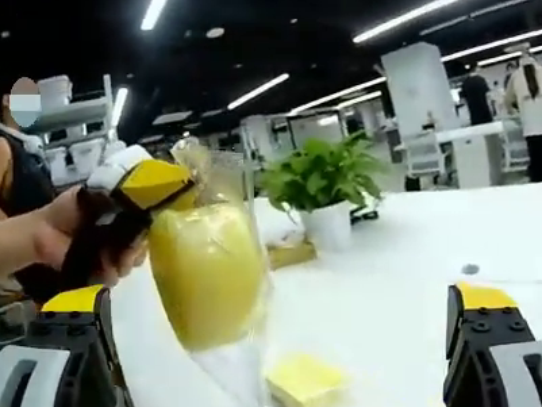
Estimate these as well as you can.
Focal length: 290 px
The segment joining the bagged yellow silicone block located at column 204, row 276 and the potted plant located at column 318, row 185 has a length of 62 centimetres.
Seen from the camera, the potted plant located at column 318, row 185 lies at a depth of 71 centimetres.
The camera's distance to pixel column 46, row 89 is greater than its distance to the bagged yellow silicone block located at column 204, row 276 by 166 centimetres.
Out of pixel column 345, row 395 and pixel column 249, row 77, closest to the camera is pixel column 345, row 395.
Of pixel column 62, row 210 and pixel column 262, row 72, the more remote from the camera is pixel column 262, row 72.
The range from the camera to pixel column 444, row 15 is 336 centimetres.
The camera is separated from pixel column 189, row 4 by 251 centimetres.
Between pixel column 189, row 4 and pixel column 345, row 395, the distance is 342 centimetres.
